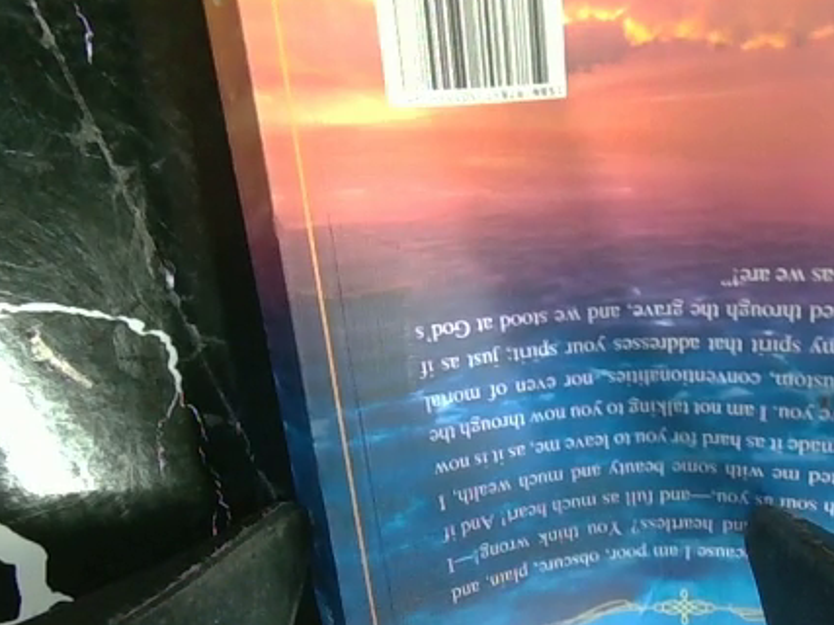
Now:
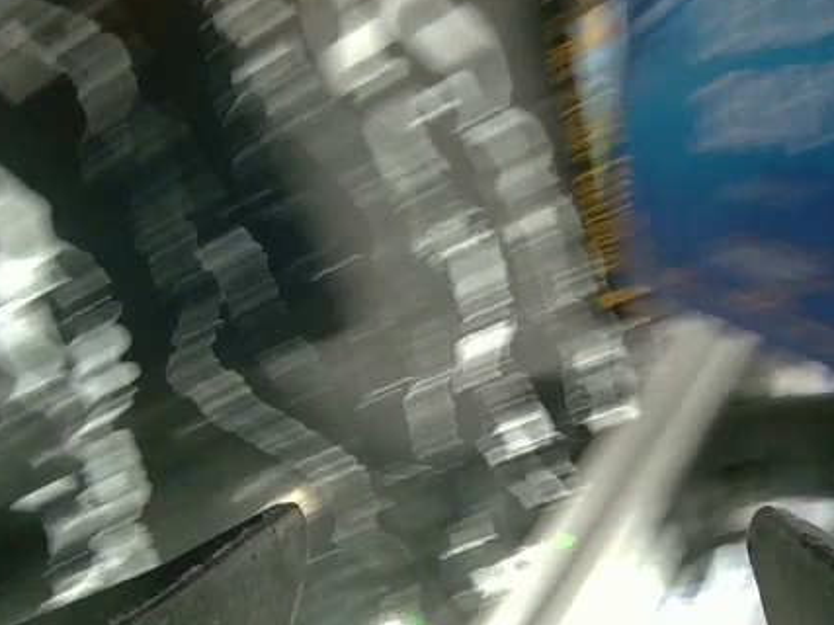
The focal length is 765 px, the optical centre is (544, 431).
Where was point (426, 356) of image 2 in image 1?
hidden
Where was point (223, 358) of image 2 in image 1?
out of view
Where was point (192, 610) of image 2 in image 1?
on the gripper
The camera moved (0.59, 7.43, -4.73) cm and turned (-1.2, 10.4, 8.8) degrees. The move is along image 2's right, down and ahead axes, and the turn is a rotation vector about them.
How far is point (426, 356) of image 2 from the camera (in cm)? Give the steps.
Match in image 1: hidden, so can't triangulate
Depth: about 24.9 cm
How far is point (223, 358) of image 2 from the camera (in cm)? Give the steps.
Match in image 1: out of view, so can't triangulate
Depth: about 18.9 cm
